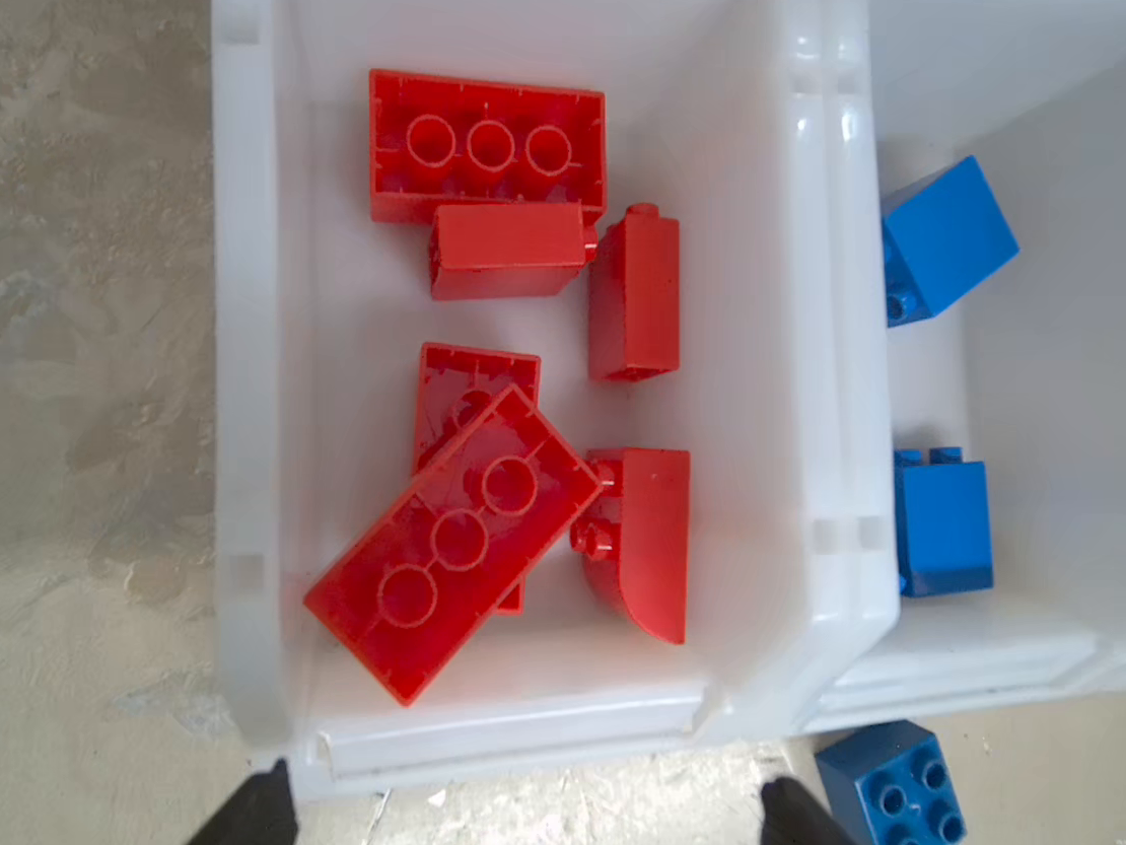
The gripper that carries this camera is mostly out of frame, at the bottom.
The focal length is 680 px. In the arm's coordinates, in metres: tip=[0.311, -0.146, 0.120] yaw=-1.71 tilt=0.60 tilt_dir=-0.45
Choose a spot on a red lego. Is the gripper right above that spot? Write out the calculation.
Red lego: pixel (423, 578)
Where the gripper would land: (465, 699)
Offset right in the image ≈ -0.011 m
Offset up in the image ≈ 0.026 m
Image right, in the arm's axes = (cos(yaw), sin(yaw)) = (cos(-1.71), sin(-1.71)) = (-0.139, -0.990)
Image up, in the arm's axes = (-sin(yaw), cos(yaw)) = (0.990, -0.139)
Move = offset right · image right + offset up · image up = -0.011 · (-0.139, -0.990) + 0.026 · (0.990, -0.139) = (0.027, 0.007) m
Goal = tip + move = (0.311, -0.146) + (0.027, 0.007) = (0.338, -0.139) m
Length of the move = √(0.027² + 0.007²) = 0.028 m
Lined up (within 0.02 m)? 0.028 ≥ 0.02, so no
